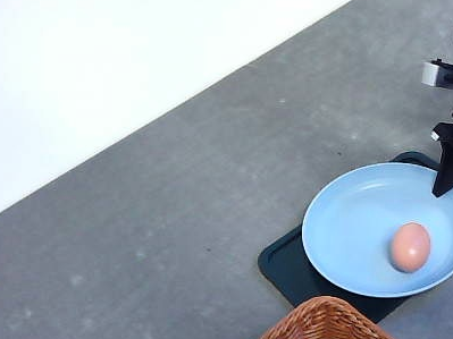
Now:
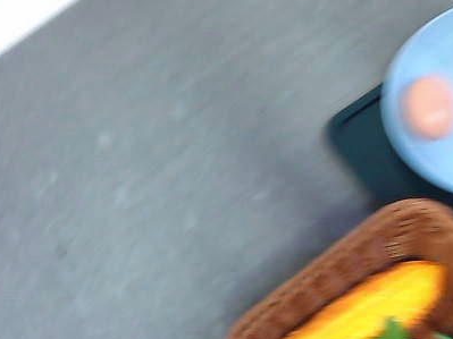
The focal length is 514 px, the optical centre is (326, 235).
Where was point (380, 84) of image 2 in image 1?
[300, 225]
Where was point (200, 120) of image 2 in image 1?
[158, 260]
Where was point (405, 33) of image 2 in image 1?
[315, 192]
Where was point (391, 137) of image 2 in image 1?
[307, 262]
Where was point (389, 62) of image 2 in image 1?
[305, 211]
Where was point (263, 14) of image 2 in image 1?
[210, 183]
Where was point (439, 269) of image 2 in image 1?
out of view
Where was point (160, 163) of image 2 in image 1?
[123, 295]
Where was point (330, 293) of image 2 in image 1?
out of view
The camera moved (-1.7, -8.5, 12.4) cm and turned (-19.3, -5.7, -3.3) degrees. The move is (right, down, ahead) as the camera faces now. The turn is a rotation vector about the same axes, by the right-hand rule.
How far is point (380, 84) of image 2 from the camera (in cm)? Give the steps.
Same point in image 1: (300, 225)
Lens distortion: small
Without the rotation = (300, 225) rotated by (19.3, 5.7, 3.3) degrees = (358, 44)
Parallax in y = 44 − 84 = -40 px
Pixels from centre = 44 − 235 = -191 px
Depth = (focal length × move down − pixels from centre × move ahead) / parallax = (514 × (-8.5) − (-191) × 12.4) / (-40) = (-4369 − (-2368.4)) / (-40) = -2000.6 / (-40) = 50.0 cm
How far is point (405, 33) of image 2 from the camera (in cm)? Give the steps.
Same point in image 1: (315, 192)
Lens distortion: small
Without the rotation = (315, 192) rotated by (19.3, 5.7, 3.3) degrees = (376, 6)
Parallax in x = 376 − 405 = -29 px
Pixels from centre = 376 − 326 = 50 px
Depth = (focal length × move right − pixels from centre × move ahead) / parallax = (514 × (-1.7) − 50 × 12.4) / (-29) = (-873.8 − 620) / (-29) = -1493.8 / (-29) = 51.5 cm
